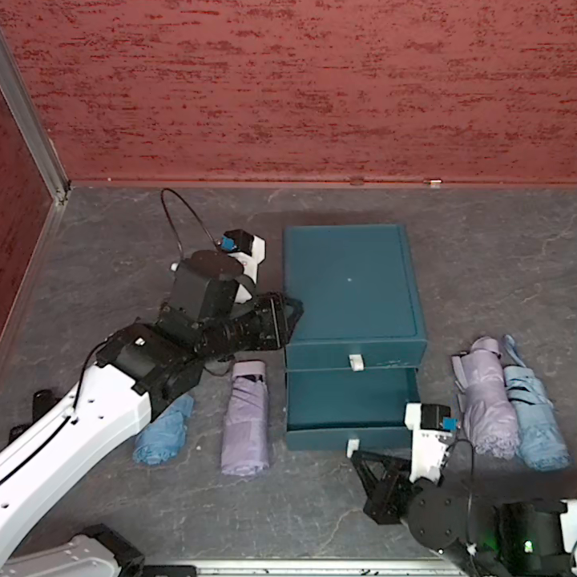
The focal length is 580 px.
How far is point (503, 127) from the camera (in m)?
1.157
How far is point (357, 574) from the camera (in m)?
0.788
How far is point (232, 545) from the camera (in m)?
0.795
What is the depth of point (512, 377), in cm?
92.1
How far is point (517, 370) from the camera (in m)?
0.938
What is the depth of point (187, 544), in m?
0.801
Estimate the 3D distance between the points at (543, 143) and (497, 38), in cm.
28.5
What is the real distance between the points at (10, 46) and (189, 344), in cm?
73.8
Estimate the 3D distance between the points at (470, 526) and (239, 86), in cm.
81.8
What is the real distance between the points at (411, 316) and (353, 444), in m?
0.187
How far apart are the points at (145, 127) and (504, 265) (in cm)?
75.5
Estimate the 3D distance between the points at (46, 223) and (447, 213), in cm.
84.2
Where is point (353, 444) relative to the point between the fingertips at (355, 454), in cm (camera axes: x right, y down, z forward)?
-0.1, -0.9, 1.3
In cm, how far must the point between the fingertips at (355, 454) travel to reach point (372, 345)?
14.3
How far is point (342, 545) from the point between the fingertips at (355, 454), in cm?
14.8
